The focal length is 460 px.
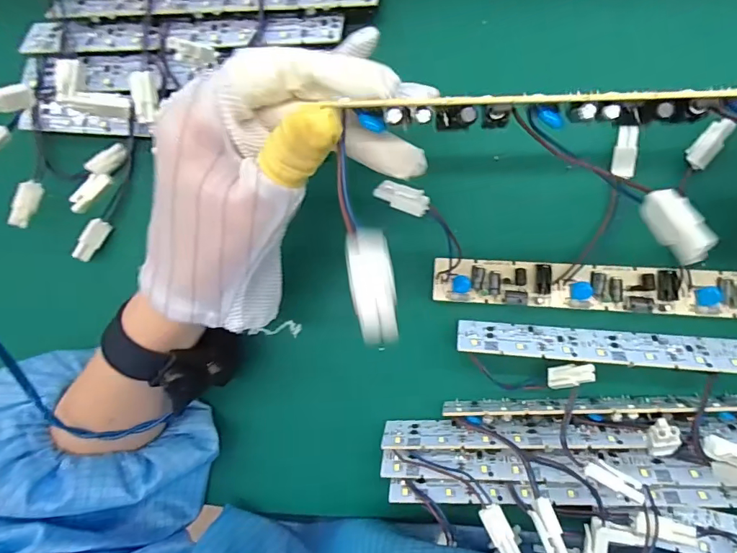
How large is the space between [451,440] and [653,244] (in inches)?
5.96

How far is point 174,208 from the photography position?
18.0 centimetres

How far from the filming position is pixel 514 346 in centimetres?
23.7

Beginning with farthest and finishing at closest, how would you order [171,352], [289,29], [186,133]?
[289,29] > [171,352] > [186,133]

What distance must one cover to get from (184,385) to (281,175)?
0.406 feet

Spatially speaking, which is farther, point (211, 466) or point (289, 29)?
point (211, 466)

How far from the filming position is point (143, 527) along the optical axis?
282mm

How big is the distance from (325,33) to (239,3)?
0.165ft

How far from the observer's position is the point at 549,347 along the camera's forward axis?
236 millimetres

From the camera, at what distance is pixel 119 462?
0.807 feet

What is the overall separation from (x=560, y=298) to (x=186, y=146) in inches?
7.72

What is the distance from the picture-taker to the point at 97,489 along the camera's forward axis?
0.756 feet

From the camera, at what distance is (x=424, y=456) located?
0.257m

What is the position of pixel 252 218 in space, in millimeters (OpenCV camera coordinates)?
(-42, -21, 176)

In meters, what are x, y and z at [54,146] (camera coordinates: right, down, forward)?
(-0.194, -0.081, 0.303)

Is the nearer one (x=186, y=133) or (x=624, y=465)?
(x=186, y=133)

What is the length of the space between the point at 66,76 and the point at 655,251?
324 mm

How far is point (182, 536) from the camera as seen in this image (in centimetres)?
28.3

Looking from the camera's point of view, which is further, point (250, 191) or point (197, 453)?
point (197, 453)

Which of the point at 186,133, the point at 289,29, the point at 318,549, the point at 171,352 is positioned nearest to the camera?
the point at 186,133

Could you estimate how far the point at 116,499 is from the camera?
0.232 metres

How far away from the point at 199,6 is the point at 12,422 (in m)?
0.235

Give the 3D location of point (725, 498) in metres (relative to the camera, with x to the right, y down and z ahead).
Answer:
(0.181, 0.112, 0.219)
